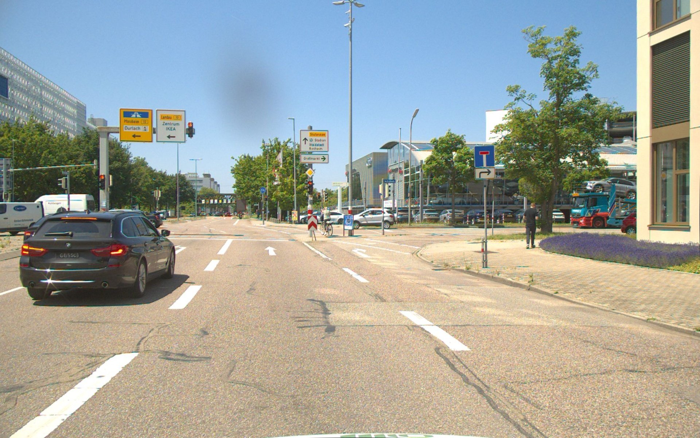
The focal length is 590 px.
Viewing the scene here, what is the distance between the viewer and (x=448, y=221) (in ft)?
171

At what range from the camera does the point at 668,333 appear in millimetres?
8217

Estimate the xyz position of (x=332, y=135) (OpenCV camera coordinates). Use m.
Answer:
(-1.37, -4.54, 35.02)

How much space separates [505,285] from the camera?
13691mm

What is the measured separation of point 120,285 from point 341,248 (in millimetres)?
16355

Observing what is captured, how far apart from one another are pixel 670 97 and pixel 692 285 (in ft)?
38.2

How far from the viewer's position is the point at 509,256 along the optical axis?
2074 cm

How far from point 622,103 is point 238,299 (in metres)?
29.1

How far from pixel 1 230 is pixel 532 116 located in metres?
31.5

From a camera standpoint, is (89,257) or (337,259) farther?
(337,259)

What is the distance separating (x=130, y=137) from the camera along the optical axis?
3350 cm

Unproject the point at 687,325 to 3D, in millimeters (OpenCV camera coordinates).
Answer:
(4924, 1545, 8725)

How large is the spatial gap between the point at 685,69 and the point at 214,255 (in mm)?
17751

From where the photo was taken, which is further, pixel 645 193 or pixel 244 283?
pixel 645 193

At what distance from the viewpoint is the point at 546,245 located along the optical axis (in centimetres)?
2245

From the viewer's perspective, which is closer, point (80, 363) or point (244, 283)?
point (80, 363)

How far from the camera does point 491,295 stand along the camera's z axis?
1172 centimetres

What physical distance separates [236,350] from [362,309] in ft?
11.3

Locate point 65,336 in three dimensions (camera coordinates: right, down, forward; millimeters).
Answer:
(-3607, 1430, 7319)

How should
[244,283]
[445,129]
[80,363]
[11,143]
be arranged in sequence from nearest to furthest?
[80,363], [244,283], [445,129], [11,143]

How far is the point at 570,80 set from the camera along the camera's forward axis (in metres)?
33.6

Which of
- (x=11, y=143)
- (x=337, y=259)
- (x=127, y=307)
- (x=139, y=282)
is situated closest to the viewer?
(x=127, y=307)

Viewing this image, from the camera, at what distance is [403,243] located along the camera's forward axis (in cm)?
2952
